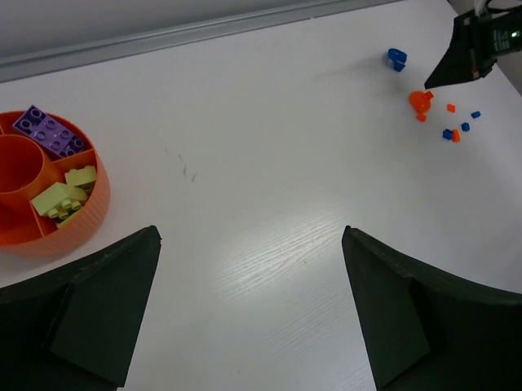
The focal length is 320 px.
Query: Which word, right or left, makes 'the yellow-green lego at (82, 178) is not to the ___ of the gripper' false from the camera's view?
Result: left
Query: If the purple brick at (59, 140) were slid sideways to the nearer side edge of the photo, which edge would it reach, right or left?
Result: left
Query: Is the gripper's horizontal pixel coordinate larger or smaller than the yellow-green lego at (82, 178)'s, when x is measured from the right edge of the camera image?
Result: smaller
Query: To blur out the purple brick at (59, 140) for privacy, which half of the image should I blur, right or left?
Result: left
